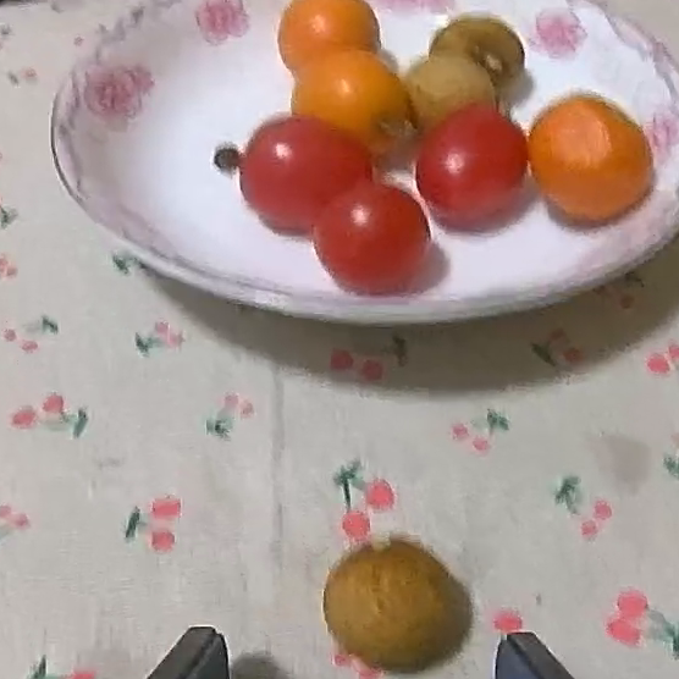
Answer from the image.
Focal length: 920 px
### The small brown longan: how wide? I need it in centimeters. Round it.
3 centimetres

### Can you tell me which is farther away, the glossy white plate or the small brown longan?
the glossy white plate

